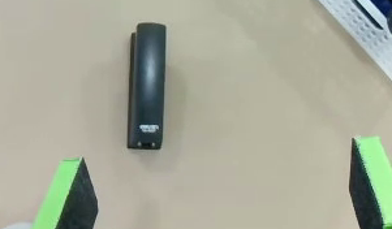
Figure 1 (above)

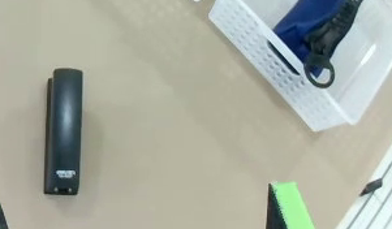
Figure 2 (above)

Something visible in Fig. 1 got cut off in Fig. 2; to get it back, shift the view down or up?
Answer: down
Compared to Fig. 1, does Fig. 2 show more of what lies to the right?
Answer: yes
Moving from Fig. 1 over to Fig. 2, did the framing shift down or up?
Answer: up
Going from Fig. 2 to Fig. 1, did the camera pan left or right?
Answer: left
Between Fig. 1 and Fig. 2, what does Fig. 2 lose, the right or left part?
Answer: left
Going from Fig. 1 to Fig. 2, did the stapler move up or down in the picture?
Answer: down
